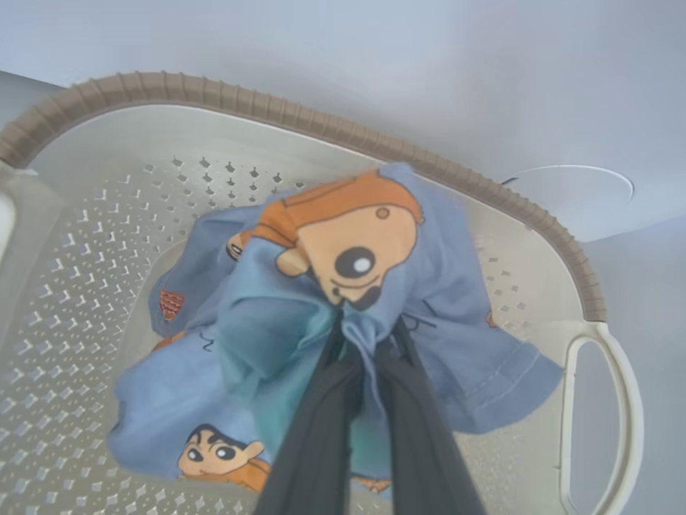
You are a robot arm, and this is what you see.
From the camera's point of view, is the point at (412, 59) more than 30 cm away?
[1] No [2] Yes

[1] No

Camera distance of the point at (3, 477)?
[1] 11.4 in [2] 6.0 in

[2] 6.0 in

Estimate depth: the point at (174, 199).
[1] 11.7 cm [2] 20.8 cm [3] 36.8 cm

[2] 20.8 cm

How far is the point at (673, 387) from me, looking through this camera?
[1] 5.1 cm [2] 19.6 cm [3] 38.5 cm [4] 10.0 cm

[3] 38.5 cm

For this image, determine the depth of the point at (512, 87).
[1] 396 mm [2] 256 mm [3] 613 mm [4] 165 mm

[4] 165 mm

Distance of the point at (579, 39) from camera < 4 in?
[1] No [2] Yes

[1] No

